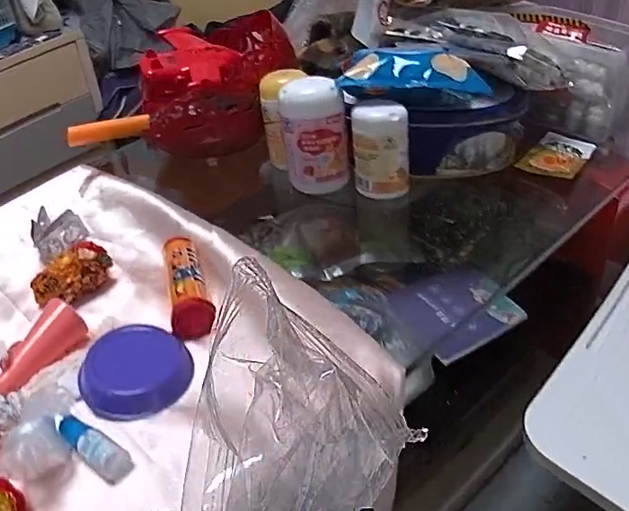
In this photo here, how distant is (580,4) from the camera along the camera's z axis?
4.527ft

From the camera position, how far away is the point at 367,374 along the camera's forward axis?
0.318 metres

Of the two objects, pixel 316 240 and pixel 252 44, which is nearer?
pixel 316 240

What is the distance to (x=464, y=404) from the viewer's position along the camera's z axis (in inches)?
20.69

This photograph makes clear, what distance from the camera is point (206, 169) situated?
61.3cm

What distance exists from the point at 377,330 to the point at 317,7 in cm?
48.9

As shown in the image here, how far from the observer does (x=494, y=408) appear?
69.6 centimetres

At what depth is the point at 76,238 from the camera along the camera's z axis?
0.483 m

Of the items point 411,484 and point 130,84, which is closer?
point 411,484

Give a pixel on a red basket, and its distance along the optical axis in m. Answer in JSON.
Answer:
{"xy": [209, 92], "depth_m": 0.549}

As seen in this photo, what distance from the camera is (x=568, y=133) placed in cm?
64.1

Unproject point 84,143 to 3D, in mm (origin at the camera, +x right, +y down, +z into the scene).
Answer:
(-242, -132, 556)

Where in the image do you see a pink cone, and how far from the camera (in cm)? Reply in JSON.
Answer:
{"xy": [46, 340], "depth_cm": 34.4}

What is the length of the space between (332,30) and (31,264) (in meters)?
0.415

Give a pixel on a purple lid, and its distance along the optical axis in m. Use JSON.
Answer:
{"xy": [136, 371], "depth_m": 0.320}

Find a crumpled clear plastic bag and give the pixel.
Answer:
(278,465)

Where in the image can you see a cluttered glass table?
(483,198)

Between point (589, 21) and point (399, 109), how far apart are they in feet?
1.780

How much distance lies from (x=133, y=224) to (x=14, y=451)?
0.869ft

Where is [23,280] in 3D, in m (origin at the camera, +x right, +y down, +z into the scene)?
(-0.261, 0.012, 0.454)

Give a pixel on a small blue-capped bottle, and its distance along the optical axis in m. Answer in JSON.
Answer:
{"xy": [97, 444], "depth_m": 0.274}

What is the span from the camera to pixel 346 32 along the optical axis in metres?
0.602

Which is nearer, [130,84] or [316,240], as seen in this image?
[316,240]
